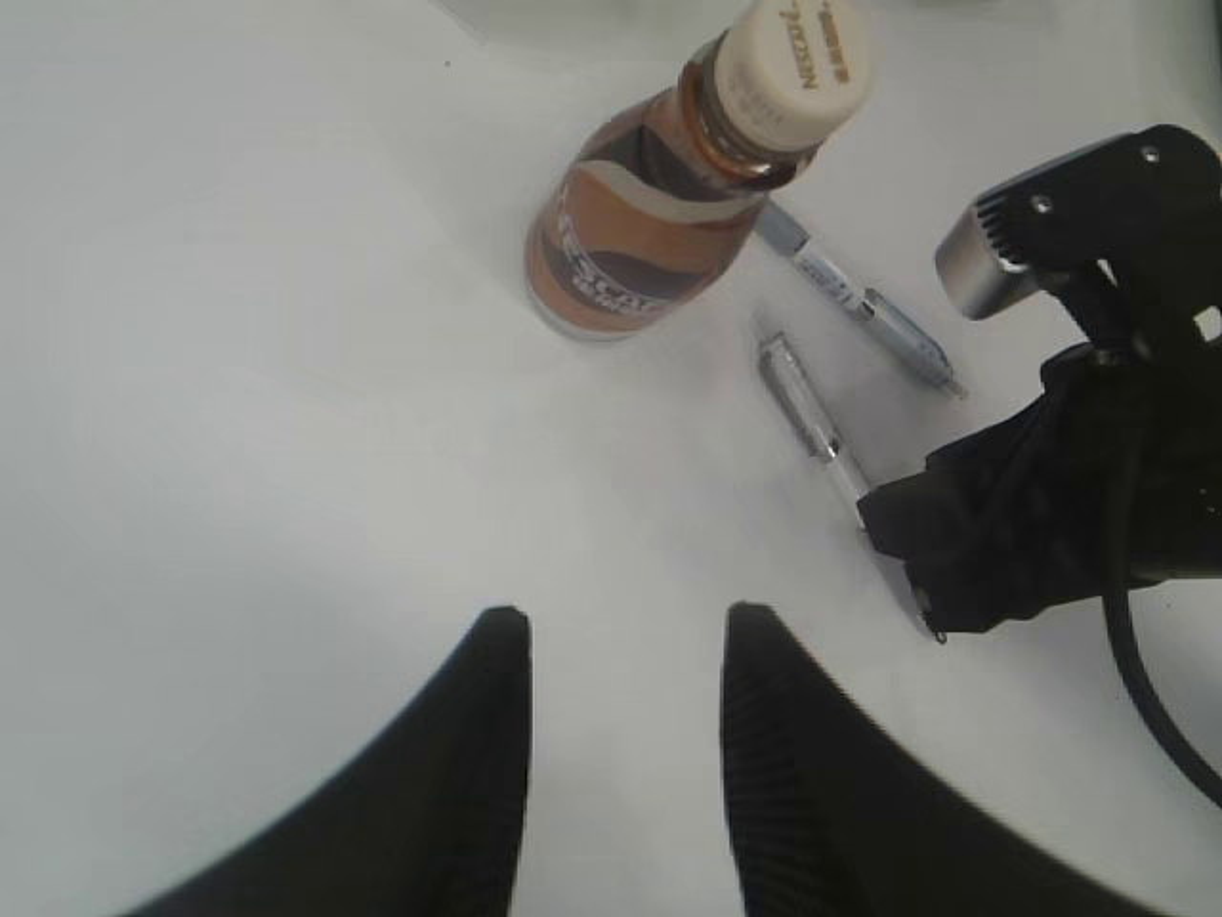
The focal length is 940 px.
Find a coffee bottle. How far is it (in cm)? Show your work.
Location: (652, 214)
Opposite edges: (640, 105), (755, 219)
Size in pixels = √((755 - 640)² + (219 - 105)²) = 162 px
Real size ≈ 4.3 cm
Depth = focal length × real size / size in pixels = 940 × 4.3 / 162 = 25.0 cm
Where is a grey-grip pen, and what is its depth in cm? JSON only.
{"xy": [881, 316], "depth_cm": 38.6}
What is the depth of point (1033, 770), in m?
0.39
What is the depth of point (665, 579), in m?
0.35
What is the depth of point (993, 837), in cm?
7.1
